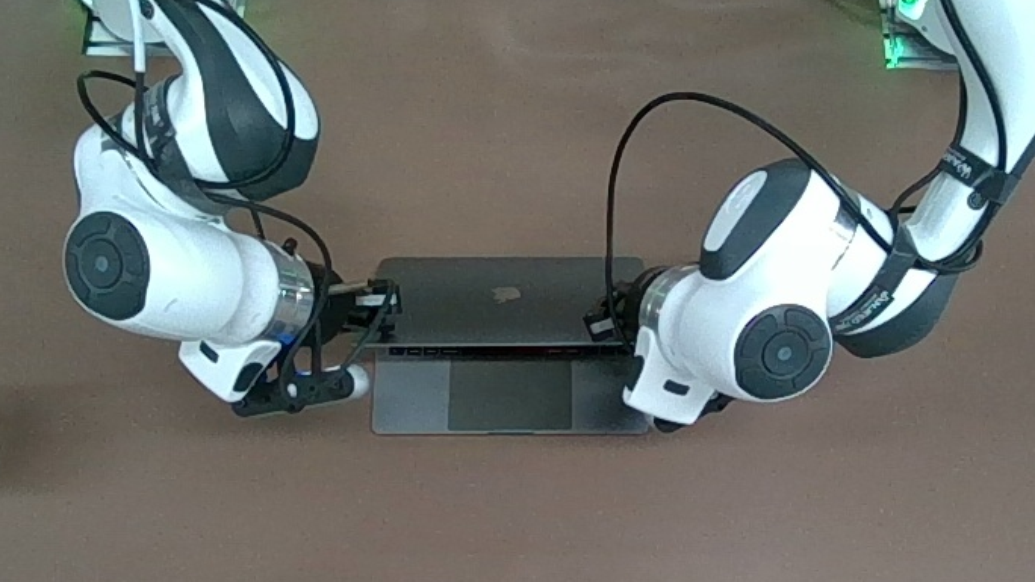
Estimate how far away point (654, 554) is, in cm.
104.9
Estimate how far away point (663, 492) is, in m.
1.071
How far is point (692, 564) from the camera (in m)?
1.046
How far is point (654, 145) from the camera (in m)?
1.209
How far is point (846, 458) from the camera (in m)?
1.084
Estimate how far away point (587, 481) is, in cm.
107.5
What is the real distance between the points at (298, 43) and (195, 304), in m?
0.711
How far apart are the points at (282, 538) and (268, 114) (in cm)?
53.6
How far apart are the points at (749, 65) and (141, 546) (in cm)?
91.6
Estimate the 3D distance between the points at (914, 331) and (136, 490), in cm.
81.2
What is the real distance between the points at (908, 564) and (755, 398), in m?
0.467
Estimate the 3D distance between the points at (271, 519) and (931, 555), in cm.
70.5
